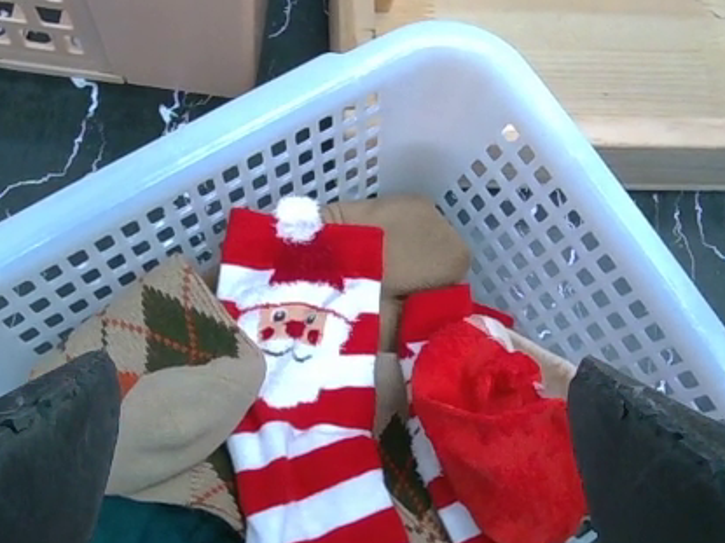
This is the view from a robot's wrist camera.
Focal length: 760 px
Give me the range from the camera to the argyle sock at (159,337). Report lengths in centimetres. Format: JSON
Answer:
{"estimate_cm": 27.2}
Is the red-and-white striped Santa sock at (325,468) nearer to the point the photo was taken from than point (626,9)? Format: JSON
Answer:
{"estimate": true}
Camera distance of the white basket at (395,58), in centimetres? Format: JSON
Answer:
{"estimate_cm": 28.0}
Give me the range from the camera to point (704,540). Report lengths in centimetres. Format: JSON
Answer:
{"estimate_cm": 9.1}
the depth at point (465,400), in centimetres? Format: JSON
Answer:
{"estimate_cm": 27.7}
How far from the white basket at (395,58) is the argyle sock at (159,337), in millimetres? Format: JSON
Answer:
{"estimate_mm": 134}
